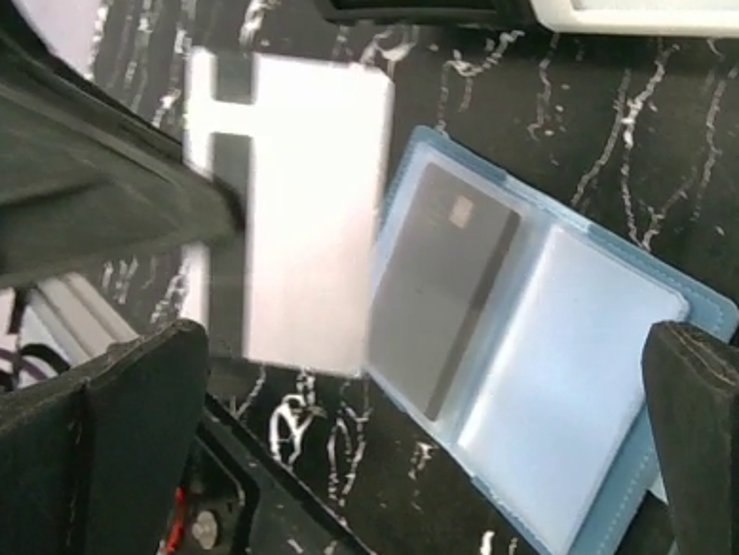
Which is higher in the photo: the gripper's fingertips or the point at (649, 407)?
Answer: The gripper's fingertips are higher in the photo.
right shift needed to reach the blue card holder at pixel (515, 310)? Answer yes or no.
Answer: yes
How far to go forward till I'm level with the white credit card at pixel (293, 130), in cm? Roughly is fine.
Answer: For the fingertips to be even with the white credit card at pixel (293, 130), the arm must advance 7 cm.
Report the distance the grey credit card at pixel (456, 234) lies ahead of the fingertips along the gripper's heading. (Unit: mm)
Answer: The approach depth from the fingertips to the grey credit card at pixel (456, 234) is about 99 mm.
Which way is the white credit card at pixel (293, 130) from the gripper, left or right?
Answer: The side of the gripper that the white credit card at pixel (293, 130) is on is the left.
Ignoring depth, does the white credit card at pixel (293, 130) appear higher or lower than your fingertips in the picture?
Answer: In the picture, the white credit card at pixel (293, 130) appears higher than the fingertips.
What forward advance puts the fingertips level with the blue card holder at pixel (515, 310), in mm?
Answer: The forward offset of the blue card holder at pixel (515, 310) from the gripper's fingertips along the approach axis is 66 mm.
